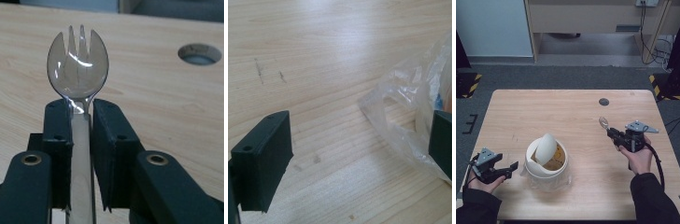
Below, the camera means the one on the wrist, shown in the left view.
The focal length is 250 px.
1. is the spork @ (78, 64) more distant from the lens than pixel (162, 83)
No.
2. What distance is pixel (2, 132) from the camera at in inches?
Along the camera's viewing axis, pixel (2, 132) is 9.9 inches out.
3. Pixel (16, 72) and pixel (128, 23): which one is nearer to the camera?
In this photo, of pixel (16, 72) and pixel (128, 23), the one closer to the camera is pixel (16, 72).
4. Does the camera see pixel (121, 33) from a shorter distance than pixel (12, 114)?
No.
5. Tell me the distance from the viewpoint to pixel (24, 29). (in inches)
The range from the camera to pixel (24, 29) is 16.1 inches.
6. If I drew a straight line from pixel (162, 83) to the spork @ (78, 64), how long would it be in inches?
The straight-line distance between pixel (162, 83) and the spork @ (78, 64) is 8.0 inches.
